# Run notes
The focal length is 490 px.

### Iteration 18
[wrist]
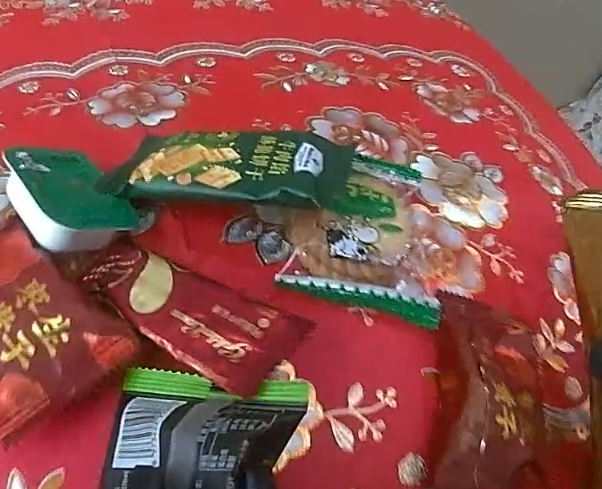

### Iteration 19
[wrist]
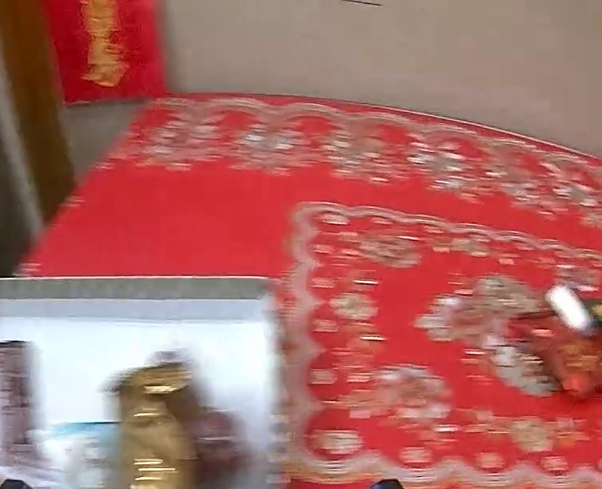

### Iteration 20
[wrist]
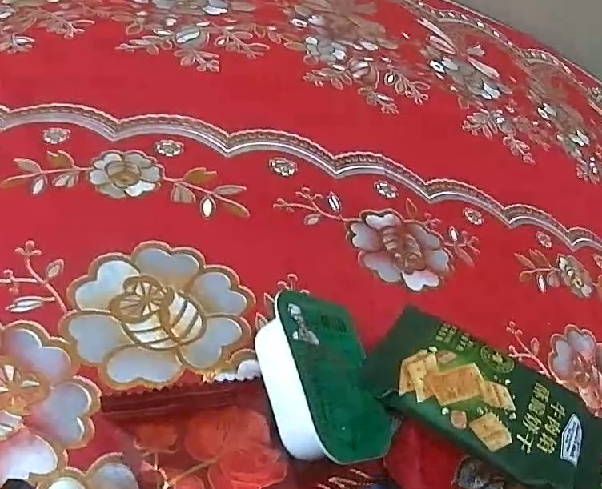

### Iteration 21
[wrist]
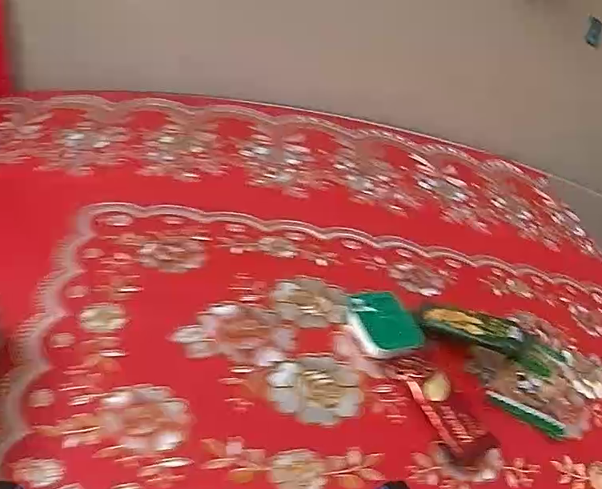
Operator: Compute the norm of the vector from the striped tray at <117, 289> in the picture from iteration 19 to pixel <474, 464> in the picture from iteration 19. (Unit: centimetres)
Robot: 24.9 centimeters
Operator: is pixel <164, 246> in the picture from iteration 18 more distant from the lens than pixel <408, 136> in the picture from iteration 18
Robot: no
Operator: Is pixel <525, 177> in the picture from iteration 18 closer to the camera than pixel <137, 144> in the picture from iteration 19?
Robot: yes
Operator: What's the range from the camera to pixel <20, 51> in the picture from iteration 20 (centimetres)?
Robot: 22.6 centimeters
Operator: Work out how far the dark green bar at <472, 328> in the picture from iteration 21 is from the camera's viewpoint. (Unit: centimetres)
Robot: 32.9 centimeters
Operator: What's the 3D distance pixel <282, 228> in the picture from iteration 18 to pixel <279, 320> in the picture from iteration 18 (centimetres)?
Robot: 5.7 centimeters
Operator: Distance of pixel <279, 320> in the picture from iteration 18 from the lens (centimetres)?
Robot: 15.9 centimeters
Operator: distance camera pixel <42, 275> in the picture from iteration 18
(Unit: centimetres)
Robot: 14.1 centimeters
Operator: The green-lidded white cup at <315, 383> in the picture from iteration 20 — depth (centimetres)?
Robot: 12.8 centimeters
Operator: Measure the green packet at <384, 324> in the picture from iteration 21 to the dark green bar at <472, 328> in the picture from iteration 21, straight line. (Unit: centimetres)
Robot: 6.6 centimeters
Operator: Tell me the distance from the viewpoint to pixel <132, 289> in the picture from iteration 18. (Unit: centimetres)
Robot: 15.9 centimeters
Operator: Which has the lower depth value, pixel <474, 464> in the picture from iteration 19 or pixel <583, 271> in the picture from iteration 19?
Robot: pixel <474, 464> in the picture from iteration 19
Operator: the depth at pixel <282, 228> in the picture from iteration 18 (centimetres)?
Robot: 20.7 centimeters
